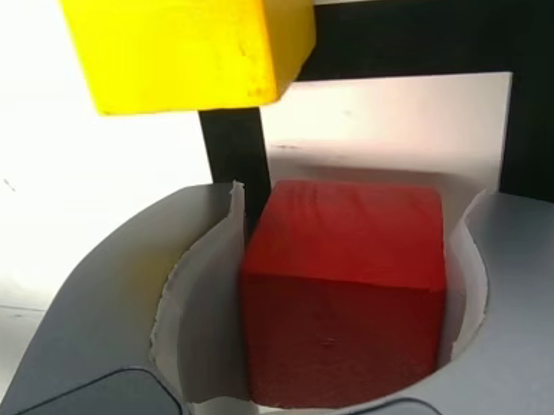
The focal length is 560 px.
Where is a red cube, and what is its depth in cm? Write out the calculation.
Pixel: (344, 262)
Edges: (241, 293), (445, 293)
Size in the image = 445 − 241 = 204 px
Physical size ≈ 4.0 cm
Depth = focal length × physical size / size in the image = 560 × 4.0 / 204 = 11.0 cm
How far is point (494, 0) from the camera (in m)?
0.121
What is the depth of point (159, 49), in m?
0.105
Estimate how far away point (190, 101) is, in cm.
11.0
